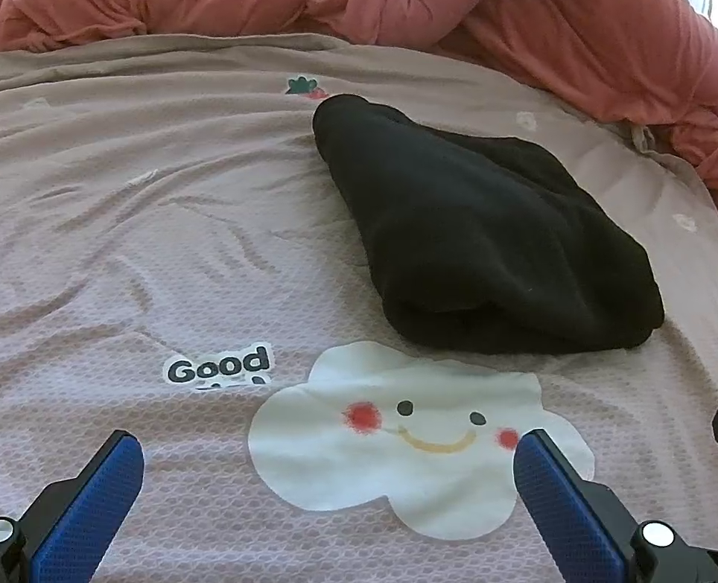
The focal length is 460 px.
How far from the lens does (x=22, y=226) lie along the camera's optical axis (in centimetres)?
24.5

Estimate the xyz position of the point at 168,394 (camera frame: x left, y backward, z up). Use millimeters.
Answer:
(77, -171, -42)

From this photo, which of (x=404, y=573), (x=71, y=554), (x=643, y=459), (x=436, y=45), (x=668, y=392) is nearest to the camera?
(x=71, y=554)

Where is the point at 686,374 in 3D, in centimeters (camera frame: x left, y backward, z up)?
(-21.8, -24.4, -5.1)

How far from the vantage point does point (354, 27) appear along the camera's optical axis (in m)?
0.54

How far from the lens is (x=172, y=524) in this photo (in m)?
0.14

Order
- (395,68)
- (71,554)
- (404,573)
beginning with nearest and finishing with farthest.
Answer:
1. (71,554)
2. (404,573)
3. (395,68)

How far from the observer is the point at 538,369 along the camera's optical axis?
0.741ft

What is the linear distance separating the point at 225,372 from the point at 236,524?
0.225 ft

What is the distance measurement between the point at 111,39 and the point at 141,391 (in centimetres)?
51.2

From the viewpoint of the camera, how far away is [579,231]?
252 mm

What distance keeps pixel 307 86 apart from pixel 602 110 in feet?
1.47

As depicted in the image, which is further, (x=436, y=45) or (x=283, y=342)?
(x=436, y=45)

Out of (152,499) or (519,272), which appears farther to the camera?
(519,272)

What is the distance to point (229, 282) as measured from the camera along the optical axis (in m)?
0.24

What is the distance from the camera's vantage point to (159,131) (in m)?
0.36

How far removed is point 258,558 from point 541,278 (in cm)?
18.1

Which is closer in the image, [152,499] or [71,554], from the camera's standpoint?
[71,554]

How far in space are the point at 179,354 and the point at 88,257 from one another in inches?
4.24

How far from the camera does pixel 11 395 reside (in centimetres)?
15.2

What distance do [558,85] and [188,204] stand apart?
57.4 centimetres

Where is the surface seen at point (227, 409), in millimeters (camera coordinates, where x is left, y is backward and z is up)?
(52, -172, -47)

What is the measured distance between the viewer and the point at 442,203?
0.22m
